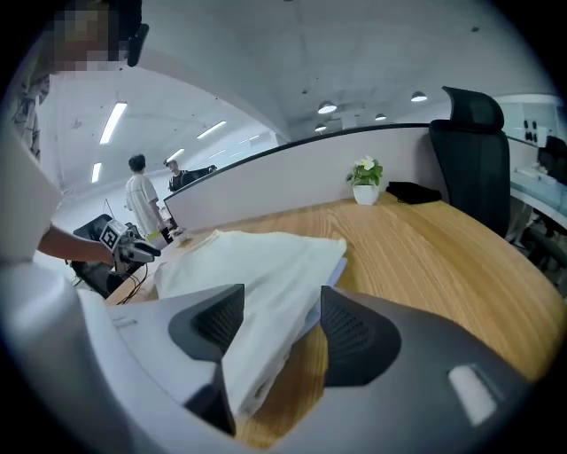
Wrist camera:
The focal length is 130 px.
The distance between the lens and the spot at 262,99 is 237.7 cm.
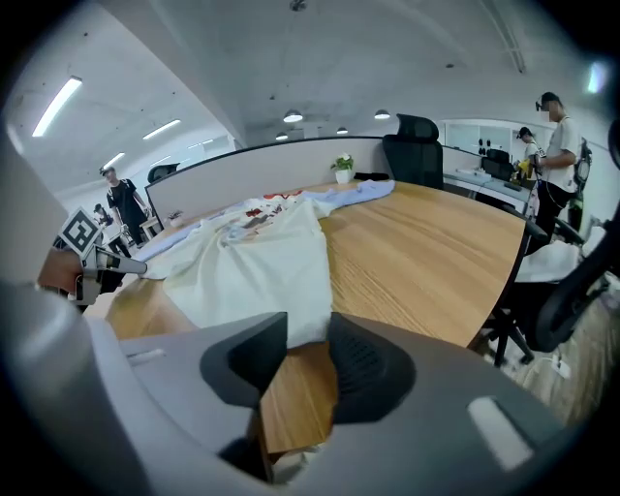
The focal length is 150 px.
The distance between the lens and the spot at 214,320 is 12.6 cm.
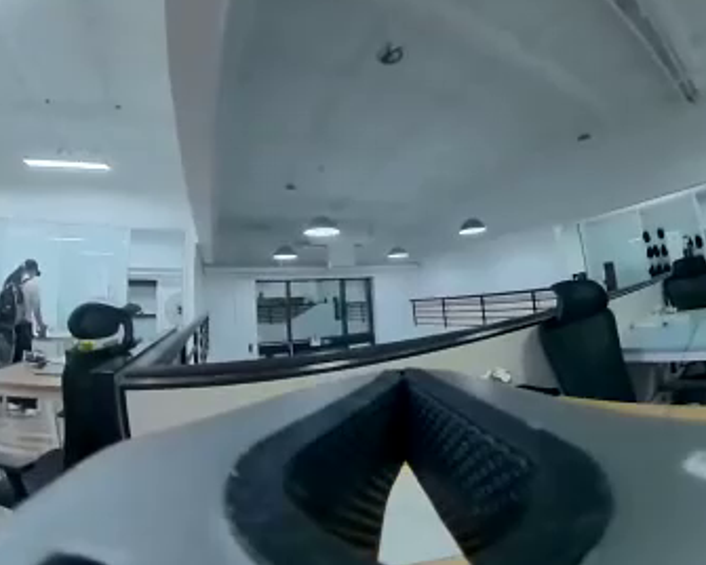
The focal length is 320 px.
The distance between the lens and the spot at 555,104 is 335.1 cm.
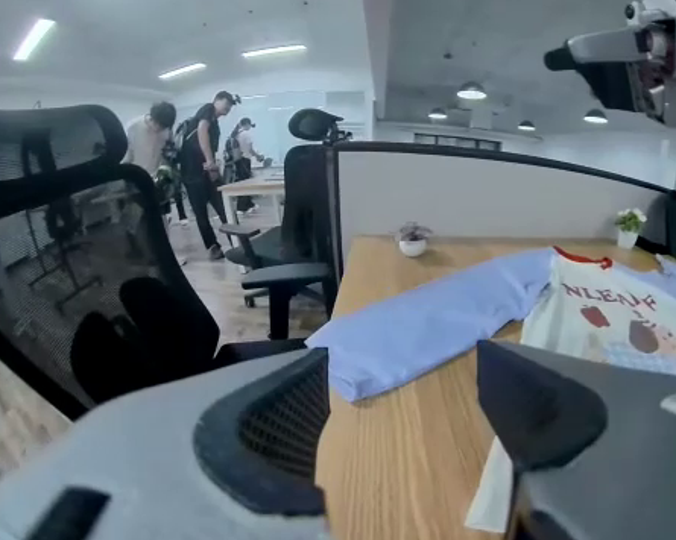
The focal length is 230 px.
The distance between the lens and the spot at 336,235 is 66.1 cm.
